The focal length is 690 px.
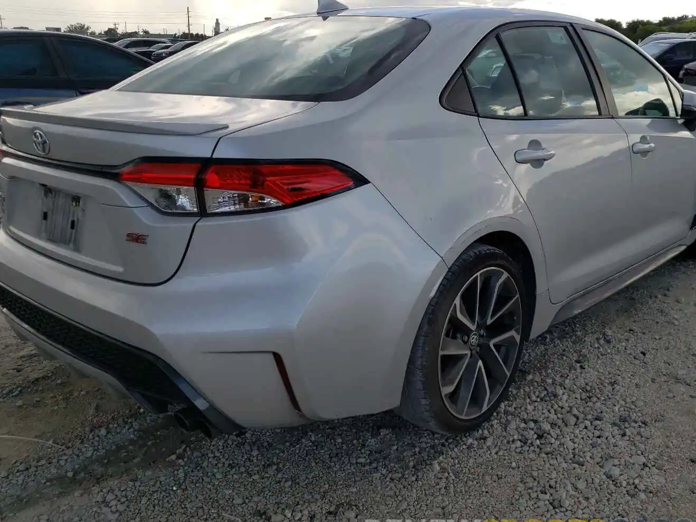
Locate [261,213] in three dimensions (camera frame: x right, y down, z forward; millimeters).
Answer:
(-244, -135, 1953)

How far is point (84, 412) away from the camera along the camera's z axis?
294cm

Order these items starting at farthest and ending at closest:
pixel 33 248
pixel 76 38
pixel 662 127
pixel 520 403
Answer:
1. pixel 76 38
2. pixel 662 127
3. pixel 520 403
4. pixel 33 248

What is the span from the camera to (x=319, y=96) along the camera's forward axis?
2265 mm

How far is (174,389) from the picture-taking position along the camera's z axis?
6.73ft

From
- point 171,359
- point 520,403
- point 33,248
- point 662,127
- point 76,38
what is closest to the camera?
point 171,359

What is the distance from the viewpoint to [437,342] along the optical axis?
7.78ft

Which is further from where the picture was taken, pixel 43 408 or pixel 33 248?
pixel 43 408

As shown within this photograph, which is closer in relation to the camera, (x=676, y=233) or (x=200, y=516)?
(x=200, y=516)

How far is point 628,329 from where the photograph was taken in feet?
12.0

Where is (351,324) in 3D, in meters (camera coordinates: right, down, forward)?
(0.01, 0.19, 2.08)

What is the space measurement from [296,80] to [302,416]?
1160 millimetres

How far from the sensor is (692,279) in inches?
173

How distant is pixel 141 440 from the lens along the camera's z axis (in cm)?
275

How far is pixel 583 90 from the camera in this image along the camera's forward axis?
3.22 meters

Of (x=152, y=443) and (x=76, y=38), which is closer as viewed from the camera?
(x=152, y=443)

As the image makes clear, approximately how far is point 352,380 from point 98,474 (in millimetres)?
1061

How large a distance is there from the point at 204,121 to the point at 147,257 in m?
0.44

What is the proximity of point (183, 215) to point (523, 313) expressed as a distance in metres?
1.49

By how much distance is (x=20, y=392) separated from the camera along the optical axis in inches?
123

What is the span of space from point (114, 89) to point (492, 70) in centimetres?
156

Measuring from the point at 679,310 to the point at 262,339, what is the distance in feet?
9.49

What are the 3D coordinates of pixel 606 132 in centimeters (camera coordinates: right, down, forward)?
(122, -61, 321)
